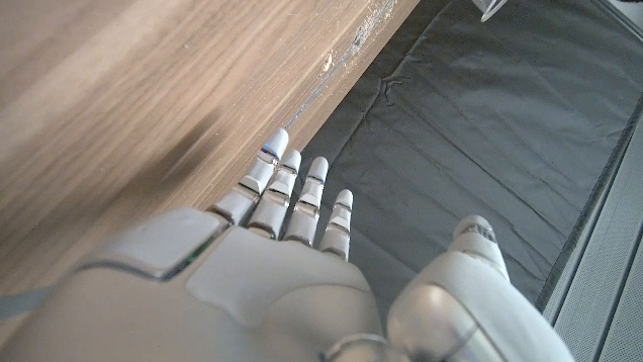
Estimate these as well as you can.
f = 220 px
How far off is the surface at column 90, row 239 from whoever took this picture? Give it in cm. 14.6 centimeters from the camera.
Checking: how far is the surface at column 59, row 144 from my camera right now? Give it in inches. Somewhere near 3.8 inches.
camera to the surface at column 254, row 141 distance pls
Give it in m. Around 0.280 meters.
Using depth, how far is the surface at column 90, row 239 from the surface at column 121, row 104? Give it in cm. approx 9.5 centimeters
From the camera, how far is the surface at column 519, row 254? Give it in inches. Roughly 26.9 inches from the viewpoint.
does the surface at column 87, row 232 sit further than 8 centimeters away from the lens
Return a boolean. true
